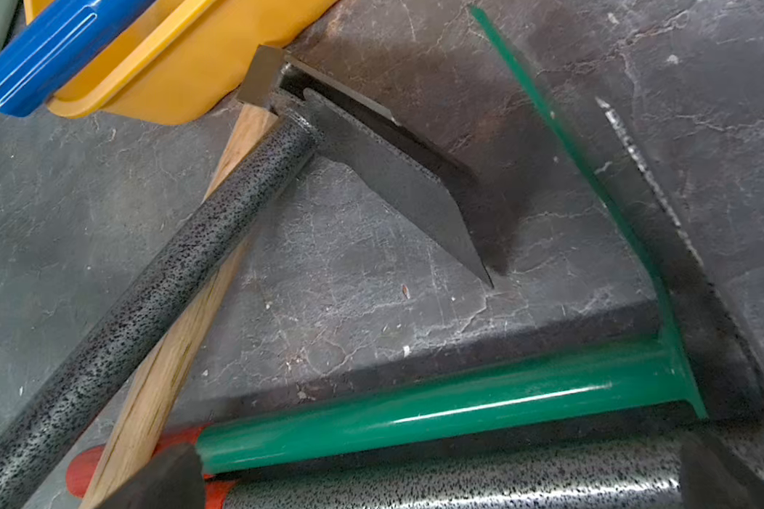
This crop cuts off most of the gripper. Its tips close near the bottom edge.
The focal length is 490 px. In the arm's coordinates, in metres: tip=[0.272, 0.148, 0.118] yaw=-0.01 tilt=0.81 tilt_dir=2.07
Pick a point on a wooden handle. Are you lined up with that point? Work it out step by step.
Wooden handle: pixel (160, 379)
Going straight down, the gripper lands at: (551, 412)
Error right in the picture ~ -0.190 m
Error up in the picture ~ 0.001 m
Picture right, in the arm's axes = (cos(yaw), sin(yaw)) = (cos(-0.01), sin(-0.01)) = (1.000, -0.010)
Picture up, in the arm's axes = (-sin(yaw), cos(yaw)) = (0.010, 1.000)
Move = error right * picture right + error up * picture up = -0.190 * (1.000, -0.010) + 0.001 * (0.010, 1.000) = (-0.190, 0.003) m
Target = tip + move = (0.272, 0.148) + (-0.190, 0.003) = (0.082, 0.151) m
Distance to move = sqrt((-0.190)**2 + 0.003**2) = 0.190 m
Lined up (within 0.02 m)? 0.190 >= 0.02, so no
